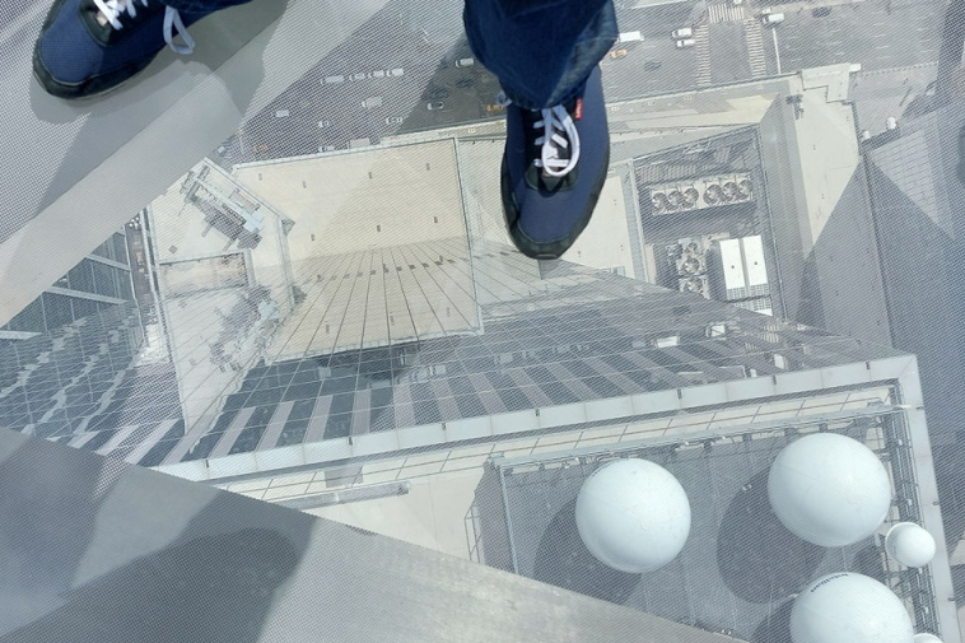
**Give me the depth of the navy sneaker at <554, 169>. Measure in centimeters.**
96

**What is the distance between the camera and pixel <42, 601>? Measure in centimeters.**
98

**Measure the navy sneaker at <554, 169> to pixel <899, 495>, straight line. Measure in centimeters.**
49

**how far away is pixel <98, 211> from the camera in this shot
Measure in centimeters.**
107

**What depth would a depth sensor at the camera report for pixel <117, 494>? Measure in centimeters.**
101

